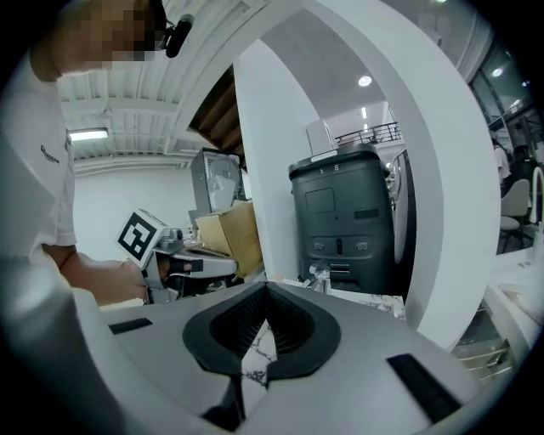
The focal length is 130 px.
Q1. How far away does the spot at (359, 223) sit from the point where this was shot?
A1. ~55.3 cm

Q2. What distance separates the spot at (301, 119) from the camera?
A2. ~155.2 cm

Q3. Check which of the spot at (278, 246) and the spot at (234, 144) is farther from the camera.
A3. the spot at (234, 144)

Q4. How far from the camera would you say the spot at (280, 103) is?
A4. ~115.9 cm

